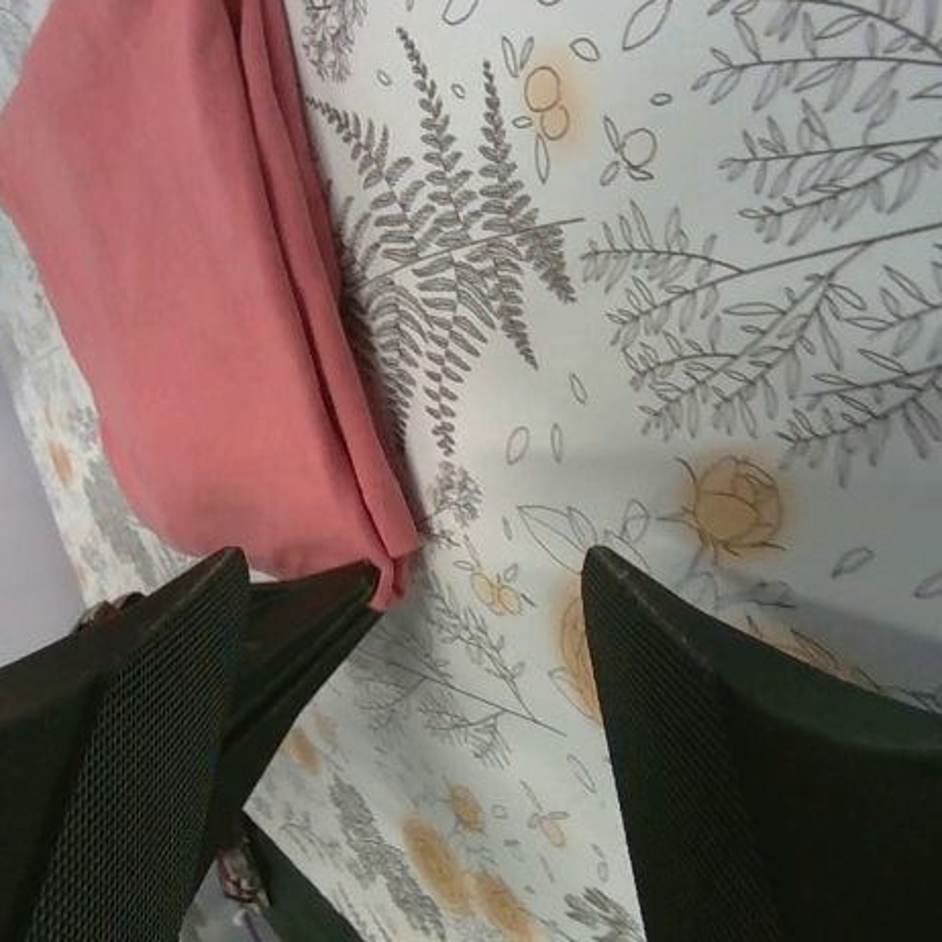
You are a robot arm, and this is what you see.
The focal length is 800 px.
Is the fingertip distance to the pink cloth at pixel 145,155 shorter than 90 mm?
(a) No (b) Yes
a
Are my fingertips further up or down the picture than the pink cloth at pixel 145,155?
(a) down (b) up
a
